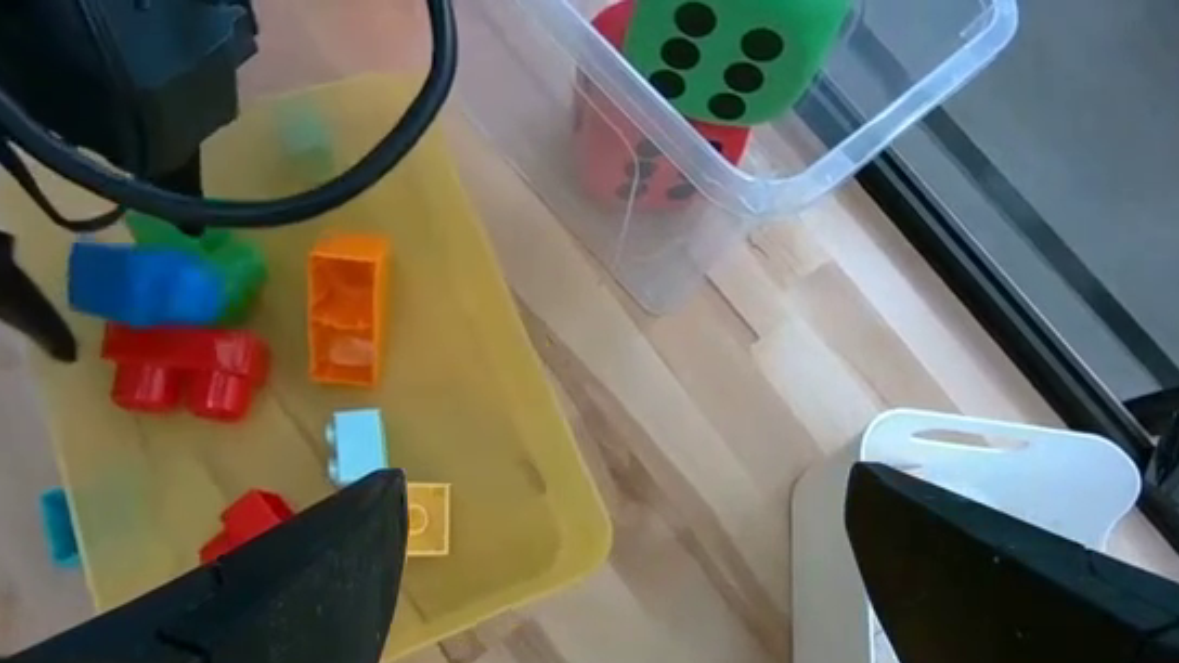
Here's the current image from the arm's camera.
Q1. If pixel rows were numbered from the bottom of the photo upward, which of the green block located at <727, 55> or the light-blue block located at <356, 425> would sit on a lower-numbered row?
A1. the light-blue block

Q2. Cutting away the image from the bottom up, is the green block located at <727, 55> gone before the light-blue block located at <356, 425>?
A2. no

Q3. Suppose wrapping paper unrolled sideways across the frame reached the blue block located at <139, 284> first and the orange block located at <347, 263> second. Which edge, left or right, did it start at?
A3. left

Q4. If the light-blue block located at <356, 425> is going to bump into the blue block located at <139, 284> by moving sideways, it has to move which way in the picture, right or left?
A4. left

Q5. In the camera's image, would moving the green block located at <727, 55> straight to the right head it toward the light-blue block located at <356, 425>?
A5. no

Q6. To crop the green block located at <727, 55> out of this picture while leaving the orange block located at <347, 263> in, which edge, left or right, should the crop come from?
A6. right

